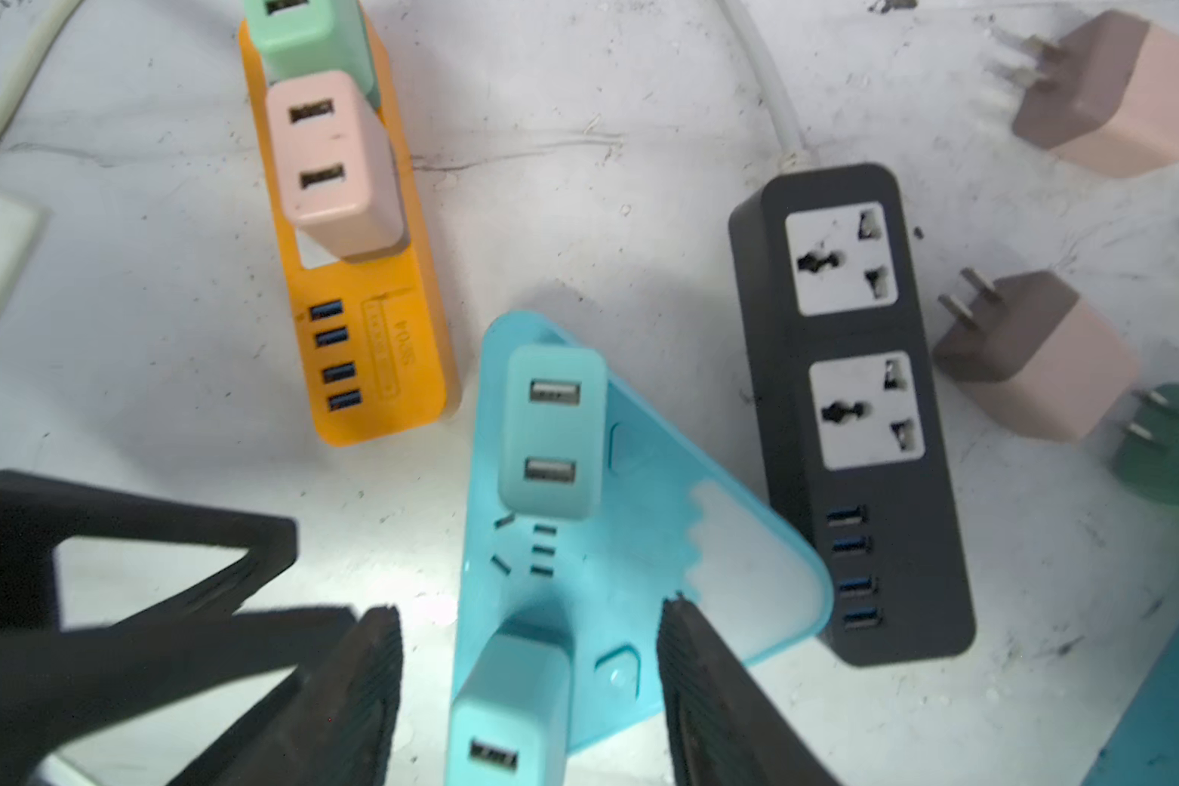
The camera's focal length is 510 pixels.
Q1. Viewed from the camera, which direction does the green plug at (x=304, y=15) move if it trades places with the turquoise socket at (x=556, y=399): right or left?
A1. Right

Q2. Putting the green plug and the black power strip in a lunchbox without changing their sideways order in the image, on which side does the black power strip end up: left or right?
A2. Right

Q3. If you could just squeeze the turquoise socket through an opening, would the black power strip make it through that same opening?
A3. No

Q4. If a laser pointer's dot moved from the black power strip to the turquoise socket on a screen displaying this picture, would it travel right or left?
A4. Left

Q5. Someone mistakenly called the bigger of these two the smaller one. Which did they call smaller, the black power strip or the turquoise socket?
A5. The black power strip

